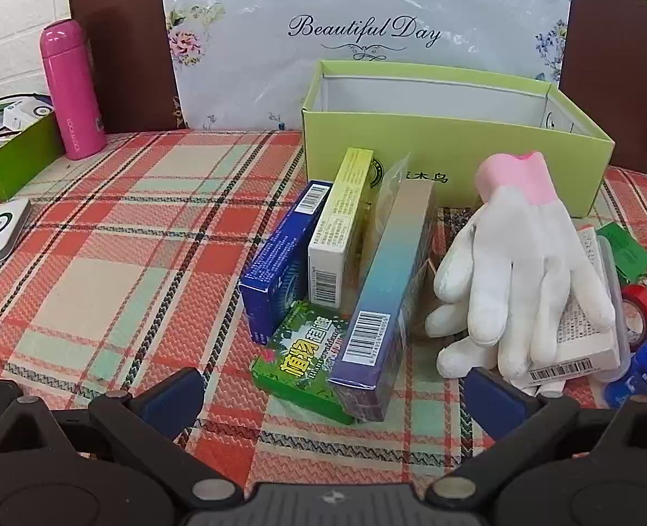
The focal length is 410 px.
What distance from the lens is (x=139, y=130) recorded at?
537mm

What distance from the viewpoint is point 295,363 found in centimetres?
22.3

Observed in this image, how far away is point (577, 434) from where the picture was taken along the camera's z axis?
0.250 feet

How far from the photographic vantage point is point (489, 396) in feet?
0.361

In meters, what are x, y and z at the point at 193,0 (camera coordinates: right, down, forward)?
(-0.159, -0.318, 0.401)

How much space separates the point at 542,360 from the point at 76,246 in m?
0.379

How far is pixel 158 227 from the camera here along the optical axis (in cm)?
34.7

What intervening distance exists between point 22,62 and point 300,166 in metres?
0.548

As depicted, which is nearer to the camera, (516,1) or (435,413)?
(435,413)

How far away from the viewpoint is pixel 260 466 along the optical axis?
0.193 metres

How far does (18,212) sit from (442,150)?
17.12 inches

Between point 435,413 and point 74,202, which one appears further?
point 74,202

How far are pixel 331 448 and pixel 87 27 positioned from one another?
60.2cm

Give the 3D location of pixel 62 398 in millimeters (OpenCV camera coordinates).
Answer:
(-171, 87, 215)

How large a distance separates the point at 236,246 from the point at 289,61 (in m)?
0.265

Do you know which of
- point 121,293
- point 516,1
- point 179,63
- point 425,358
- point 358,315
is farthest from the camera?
point 179,63

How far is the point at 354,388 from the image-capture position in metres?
0.170

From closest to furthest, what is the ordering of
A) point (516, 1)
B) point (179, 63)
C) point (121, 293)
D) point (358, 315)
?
point (358, 315), point (121, 293), point (516, 1), point (179, 63)

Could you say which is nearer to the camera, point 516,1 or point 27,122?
point 516,1

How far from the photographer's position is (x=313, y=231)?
0.262 meters

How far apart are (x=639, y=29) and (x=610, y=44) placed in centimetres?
5.3

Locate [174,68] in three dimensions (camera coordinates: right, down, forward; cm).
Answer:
(-19.6, -25.5, 46.5)

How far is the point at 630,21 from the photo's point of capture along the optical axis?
0.325 meters
